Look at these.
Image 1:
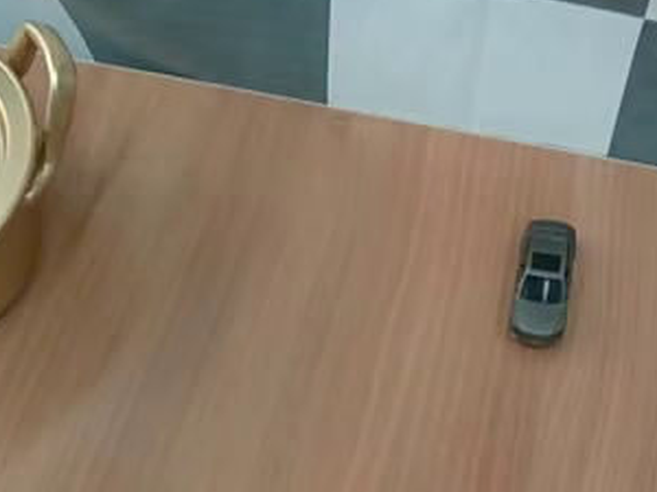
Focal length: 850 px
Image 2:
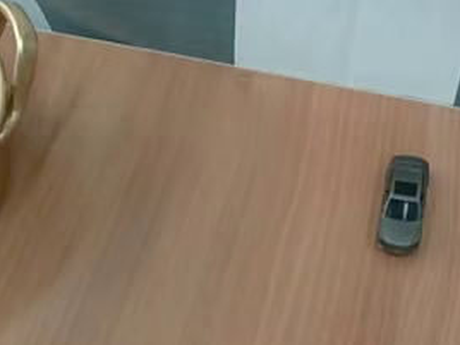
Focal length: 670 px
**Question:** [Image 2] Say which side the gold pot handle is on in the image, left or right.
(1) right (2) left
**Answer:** (2)

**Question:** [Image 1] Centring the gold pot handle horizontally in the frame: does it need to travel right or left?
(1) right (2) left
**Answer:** (1)

